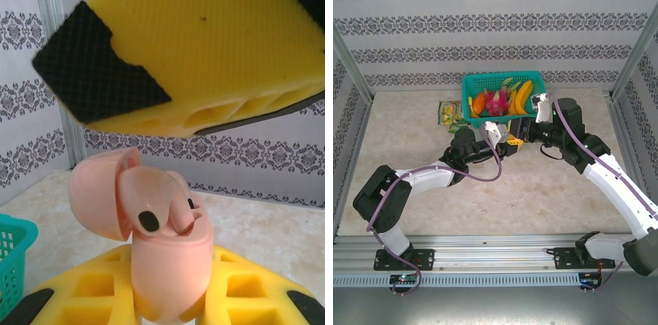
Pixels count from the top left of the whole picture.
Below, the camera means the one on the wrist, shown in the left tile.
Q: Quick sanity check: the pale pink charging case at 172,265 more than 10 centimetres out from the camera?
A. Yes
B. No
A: B
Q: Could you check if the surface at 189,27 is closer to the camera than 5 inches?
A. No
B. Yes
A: B
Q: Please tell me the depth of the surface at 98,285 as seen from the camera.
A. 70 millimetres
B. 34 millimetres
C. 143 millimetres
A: A
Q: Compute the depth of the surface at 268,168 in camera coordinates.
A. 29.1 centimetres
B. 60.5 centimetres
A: B
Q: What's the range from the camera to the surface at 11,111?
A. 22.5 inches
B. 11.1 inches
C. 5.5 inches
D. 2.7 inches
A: A
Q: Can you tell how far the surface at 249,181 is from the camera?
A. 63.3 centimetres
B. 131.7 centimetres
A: A
